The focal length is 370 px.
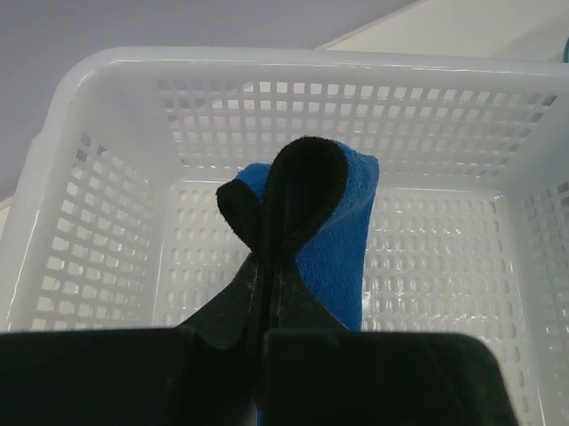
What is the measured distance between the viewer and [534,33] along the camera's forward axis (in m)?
0.35

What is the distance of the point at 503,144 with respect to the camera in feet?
0.84

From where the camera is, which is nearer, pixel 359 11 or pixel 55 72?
pixel 55 72

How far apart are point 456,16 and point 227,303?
391mm

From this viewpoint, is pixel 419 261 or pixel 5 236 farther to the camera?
pixel 419 261

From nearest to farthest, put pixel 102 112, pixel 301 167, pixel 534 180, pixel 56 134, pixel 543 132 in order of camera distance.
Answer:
pixel 301 167, pixel 56 134, pixel 102 112, pixel 543 132, pixel 534 180

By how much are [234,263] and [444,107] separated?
17.6 centimetres

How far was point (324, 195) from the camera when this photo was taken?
0.12 m

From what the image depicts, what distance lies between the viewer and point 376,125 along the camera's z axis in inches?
9.72

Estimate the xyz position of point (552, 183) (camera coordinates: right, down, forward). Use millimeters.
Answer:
(187, -20, 255)

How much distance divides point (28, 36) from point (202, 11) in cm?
10.5

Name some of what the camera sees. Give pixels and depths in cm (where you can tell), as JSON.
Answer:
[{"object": "white slotted basket", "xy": [106, 73], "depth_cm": 20.3}, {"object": "folded bright blue towel", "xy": [346, 244]}]

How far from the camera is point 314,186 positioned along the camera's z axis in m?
0.12

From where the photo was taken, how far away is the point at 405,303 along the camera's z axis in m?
0.26

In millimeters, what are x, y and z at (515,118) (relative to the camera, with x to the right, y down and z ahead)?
(149, -61, 237)

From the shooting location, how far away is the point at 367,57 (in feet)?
0.68

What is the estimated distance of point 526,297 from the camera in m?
0.26

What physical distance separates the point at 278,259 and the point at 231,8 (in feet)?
0.72
